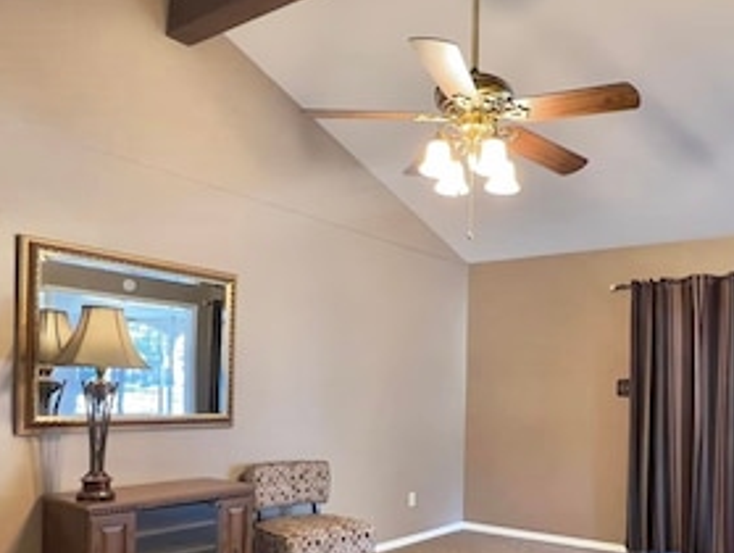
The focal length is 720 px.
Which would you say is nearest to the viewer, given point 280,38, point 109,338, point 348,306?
point 109,338

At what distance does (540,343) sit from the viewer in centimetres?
588

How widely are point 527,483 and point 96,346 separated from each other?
3683 millimetres

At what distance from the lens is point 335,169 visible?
5184 mm

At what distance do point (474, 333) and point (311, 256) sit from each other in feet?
6.30

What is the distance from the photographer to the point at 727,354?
187 inches

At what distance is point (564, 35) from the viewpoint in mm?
3742

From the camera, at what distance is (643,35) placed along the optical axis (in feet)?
11.8

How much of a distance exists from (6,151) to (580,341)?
3.99m

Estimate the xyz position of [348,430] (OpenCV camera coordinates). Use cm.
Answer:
(-11, 114, 518)

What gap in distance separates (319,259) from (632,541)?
3103mm

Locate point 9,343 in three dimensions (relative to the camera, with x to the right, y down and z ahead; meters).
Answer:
(-1.59, 0.35, 3.59)

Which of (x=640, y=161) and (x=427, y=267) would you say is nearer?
(x=640, y=161)

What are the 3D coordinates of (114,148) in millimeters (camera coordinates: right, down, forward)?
(-1222, -586, 4077)

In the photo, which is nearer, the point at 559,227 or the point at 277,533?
the point at 277,533

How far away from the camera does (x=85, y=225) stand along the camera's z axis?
3.93m

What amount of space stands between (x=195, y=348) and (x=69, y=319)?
748 mm

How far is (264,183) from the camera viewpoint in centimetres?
478

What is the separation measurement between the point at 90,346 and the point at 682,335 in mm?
3819

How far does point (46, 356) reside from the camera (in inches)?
143

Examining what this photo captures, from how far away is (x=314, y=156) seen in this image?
16.5 feet

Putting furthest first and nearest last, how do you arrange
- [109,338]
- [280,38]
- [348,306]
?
1. [348,306]
2. [280,38]
3. [109,338]

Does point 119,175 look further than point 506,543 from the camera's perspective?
No
